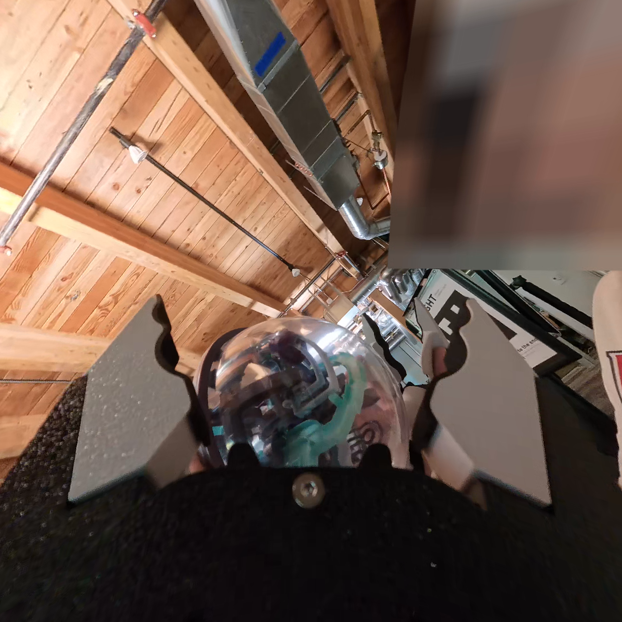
distance to pixel (x=213, y=246) minus distance to pixel (x=216, y=547) (metres) = 2.80
depth gap pixel (x=381, y=343) vs pixel (x=499, y=342) (metres) = 0.23
pixel (x=7, y=106)/pixel (x=230, y=215) farther from lens = pixel (x=230, y=215)
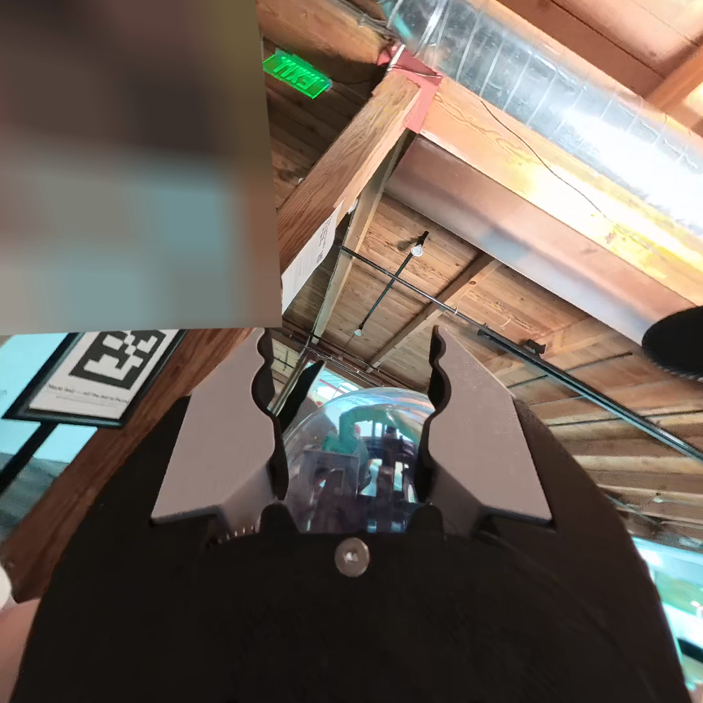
depth gap pixel (x=696, y=693) vs pixel (x=485, y=512) (metres) = 1.77
pixel (x=624, y=650)/pixel (x=690, y=316) farther from lens = pixel (x=690, y=316)
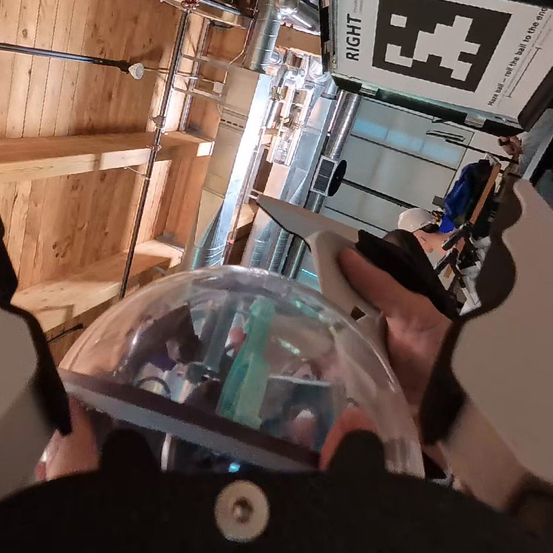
pixel (x=74, y=28)/pixel (x=526, y=441) farther from lens = pixel (x=74, y=28)
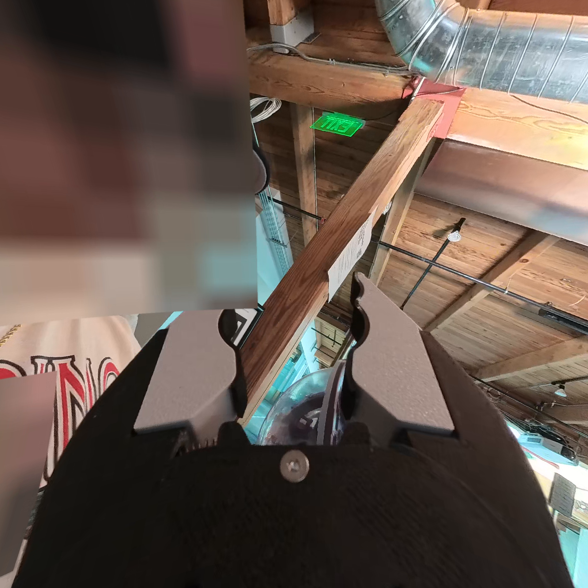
pixel (x=400, y=182)/pixel (x=426, y=374) farther from lens = pixel (x=400, y=182)
